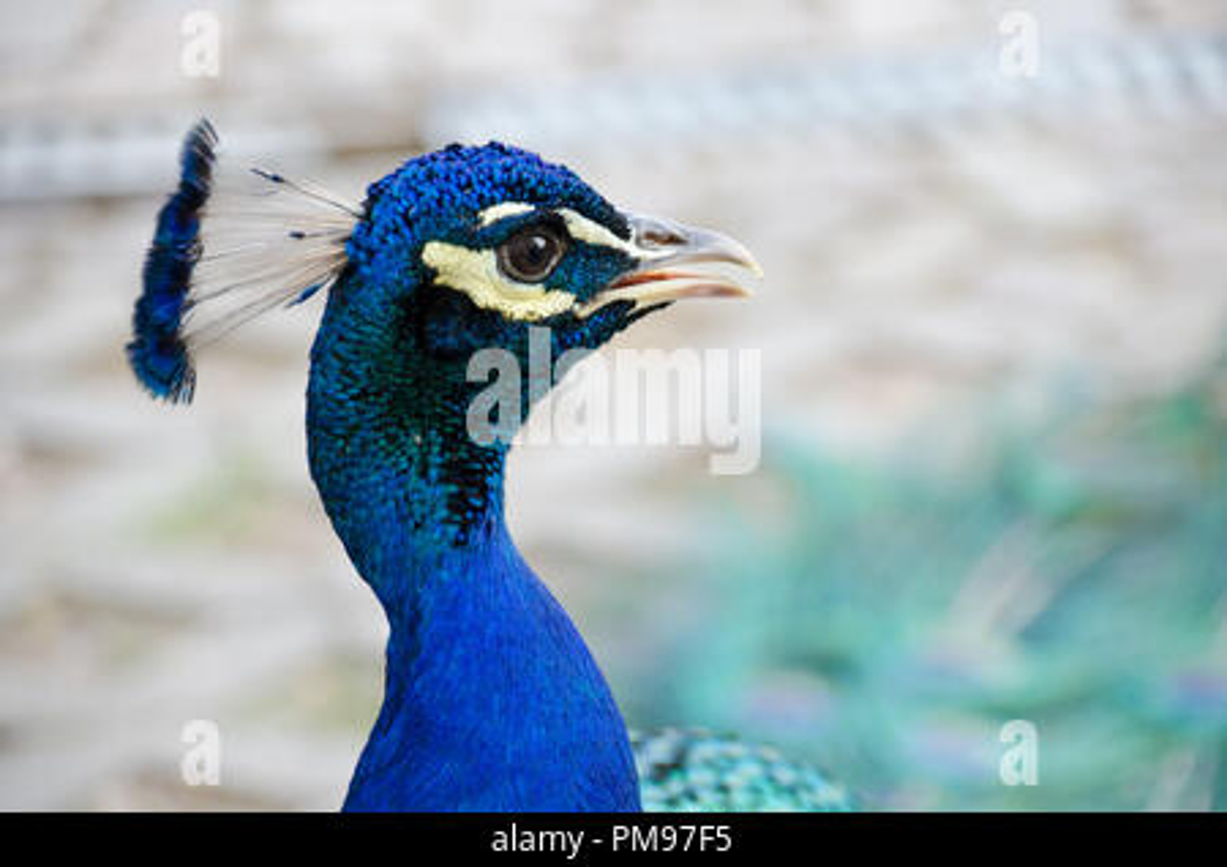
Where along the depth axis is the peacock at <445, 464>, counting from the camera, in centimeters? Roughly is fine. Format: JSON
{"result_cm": 58}
